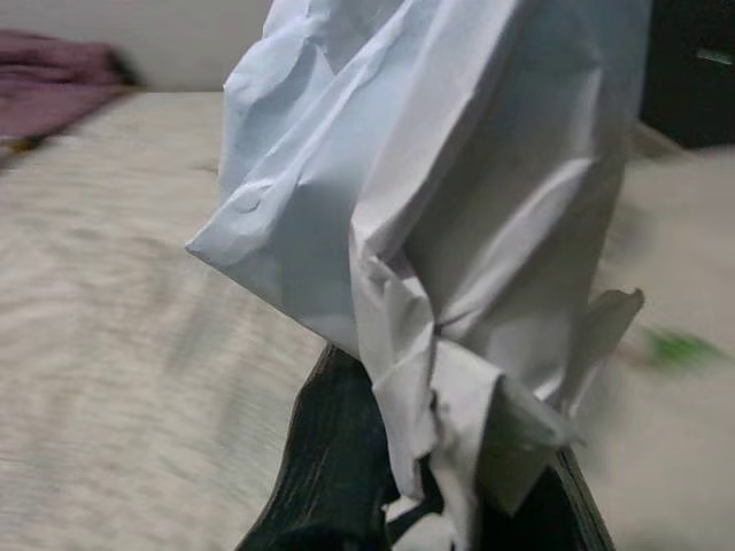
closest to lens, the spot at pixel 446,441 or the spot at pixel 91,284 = the spot at pixel 446,441
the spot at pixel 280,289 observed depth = 2.8 inches
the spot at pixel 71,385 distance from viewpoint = 16.2 inches
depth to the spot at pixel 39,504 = 12.7 inches
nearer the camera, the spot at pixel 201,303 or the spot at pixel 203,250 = the spot at pixel 203,250
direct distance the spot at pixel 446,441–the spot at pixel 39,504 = 14.9 inches
